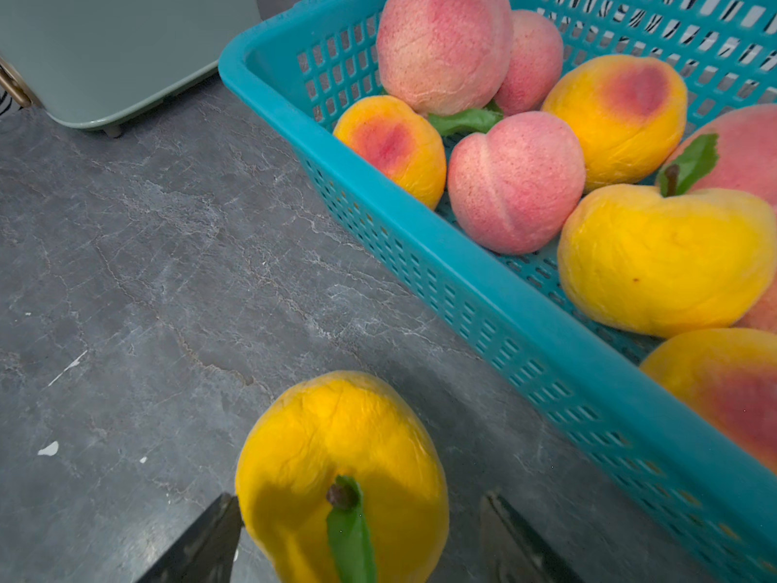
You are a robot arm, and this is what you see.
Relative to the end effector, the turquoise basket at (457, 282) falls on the right.
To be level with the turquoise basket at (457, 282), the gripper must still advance 2 cm.
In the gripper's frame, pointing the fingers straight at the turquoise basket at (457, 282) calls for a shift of 3 cm right and 5 cm up.
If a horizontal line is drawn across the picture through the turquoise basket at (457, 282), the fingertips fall below it.
